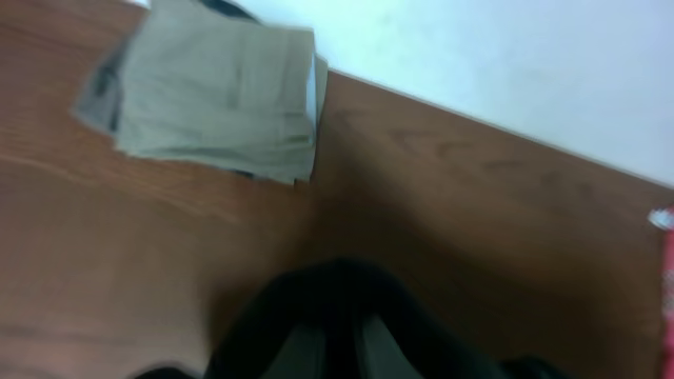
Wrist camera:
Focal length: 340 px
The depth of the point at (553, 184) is 0.710 m.
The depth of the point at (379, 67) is 0.645 m.
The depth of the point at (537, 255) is 0.631 m.
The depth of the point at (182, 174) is 0.531 m.
